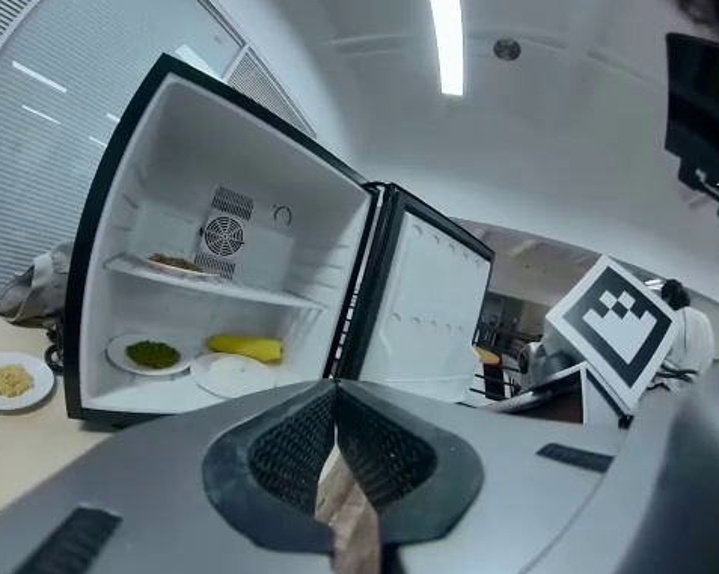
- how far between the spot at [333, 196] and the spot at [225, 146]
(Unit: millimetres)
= 227
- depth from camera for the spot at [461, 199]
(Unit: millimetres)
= 2387
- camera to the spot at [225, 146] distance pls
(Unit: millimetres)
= 297
